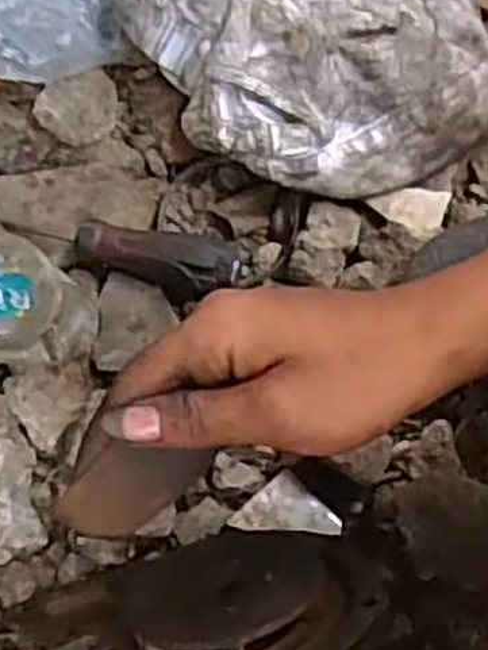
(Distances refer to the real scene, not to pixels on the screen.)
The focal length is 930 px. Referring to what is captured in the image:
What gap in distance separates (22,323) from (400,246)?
226 millimetres

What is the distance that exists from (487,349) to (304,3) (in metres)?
0.29

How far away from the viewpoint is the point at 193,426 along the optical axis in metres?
0.33

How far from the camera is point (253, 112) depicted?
0.53 meters

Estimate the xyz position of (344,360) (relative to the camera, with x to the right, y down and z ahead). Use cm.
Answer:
(3.5, 1.2, 32.7)

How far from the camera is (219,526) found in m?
0.50

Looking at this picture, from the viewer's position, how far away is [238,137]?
530 mm

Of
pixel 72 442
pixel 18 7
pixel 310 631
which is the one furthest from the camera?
pixel 18 7

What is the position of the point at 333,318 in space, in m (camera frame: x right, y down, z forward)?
(0.032, -0.002, 0.332)

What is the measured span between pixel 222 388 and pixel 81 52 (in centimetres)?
31.5

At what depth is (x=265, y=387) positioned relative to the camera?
1.061 feet

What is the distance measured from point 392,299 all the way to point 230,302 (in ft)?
0.20

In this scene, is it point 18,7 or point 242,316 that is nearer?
point 242,316

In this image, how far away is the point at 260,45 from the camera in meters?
0.53

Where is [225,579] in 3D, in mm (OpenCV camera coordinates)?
(-9, 121, 439)

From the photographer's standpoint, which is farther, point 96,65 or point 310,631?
point 96,65

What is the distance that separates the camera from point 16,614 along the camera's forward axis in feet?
1.53

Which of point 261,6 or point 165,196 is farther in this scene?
point 165,196

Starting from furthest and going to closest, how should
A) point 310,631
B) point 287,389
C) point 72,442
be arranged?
point 72,442
point 310,631
point 287,389

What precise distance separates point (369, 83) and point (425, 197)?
3.00 inches

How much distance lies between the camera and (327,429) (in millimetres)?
325

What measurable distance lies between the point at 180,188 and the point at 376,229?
0.12 metres

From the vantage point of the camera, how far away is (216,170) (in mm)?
582
